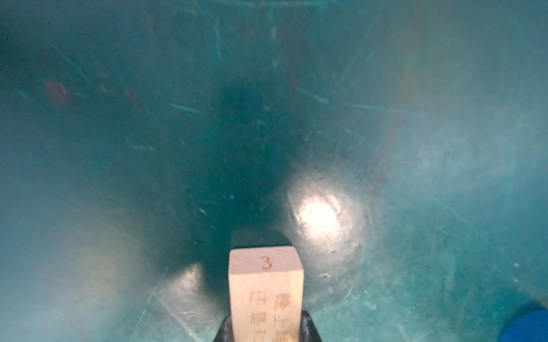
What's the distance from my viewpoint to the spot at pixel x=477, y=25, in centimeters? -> Roughly 7 centimeters.
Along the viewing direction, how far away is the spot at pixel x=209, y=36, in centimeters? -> Roughly 7 centimeters.
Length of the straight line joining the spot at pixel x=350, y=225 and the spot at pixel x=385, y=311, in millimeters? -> Roughly 48 millimeters.
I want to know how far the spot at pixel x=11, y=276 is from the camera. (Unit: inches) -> Roughly 3 inches.
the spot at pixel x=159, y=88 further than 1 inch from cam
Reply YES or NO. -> YES.
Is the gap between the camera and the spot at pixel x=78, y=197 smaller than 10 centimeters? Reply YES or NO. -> YES.
